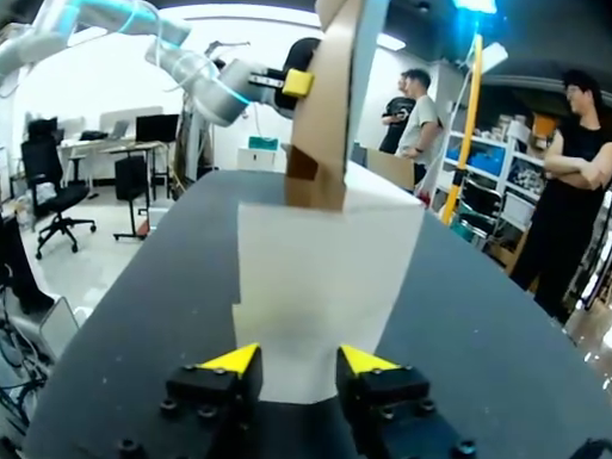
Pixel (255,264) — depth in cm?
Its depth is about 9.6 centimeters.

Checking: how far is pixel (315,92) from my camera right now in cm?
Estimated at 17.4 centimeters.

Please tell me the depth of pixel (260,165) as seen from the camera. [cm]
Depth: 282.2 centimeters.

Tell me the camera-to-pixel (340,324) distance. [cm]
Around 11.9 centimeters.

